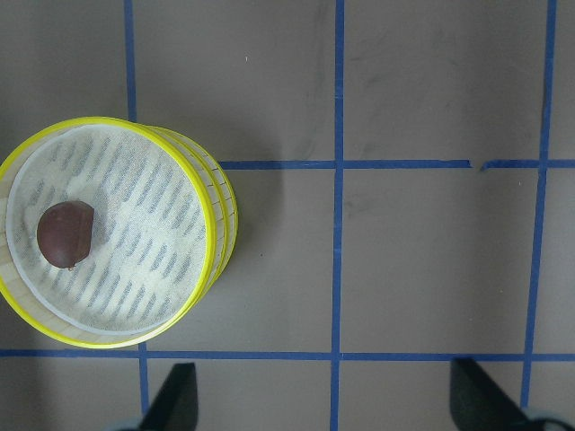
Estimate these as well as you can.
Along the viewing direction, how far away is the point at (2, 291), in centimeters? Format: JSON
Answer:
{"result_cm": 39.5}
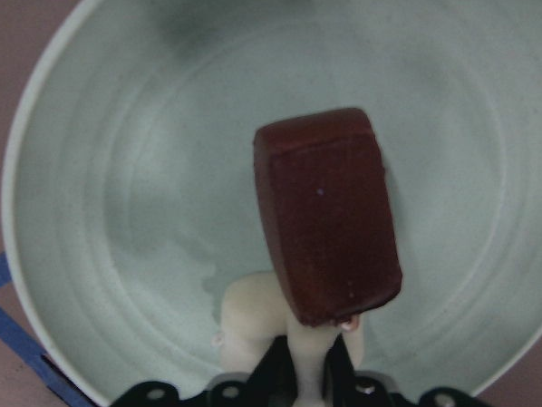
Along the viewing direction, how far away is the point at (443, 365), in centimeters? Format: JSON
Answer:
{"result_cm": 18.3}
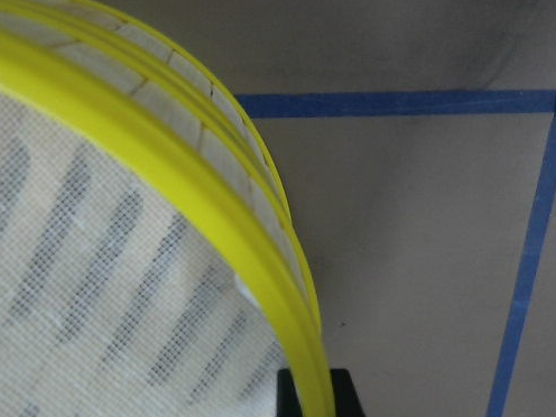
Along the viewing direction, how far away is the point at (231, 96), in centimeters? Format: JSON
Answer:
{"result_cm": 20.0}
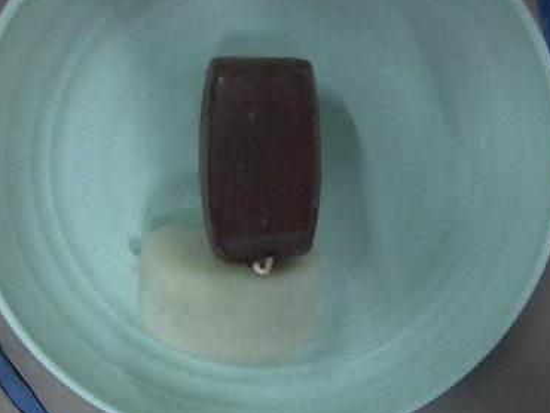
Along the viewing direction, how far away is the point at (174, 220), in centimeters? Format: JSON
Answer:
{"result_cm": 25.2}
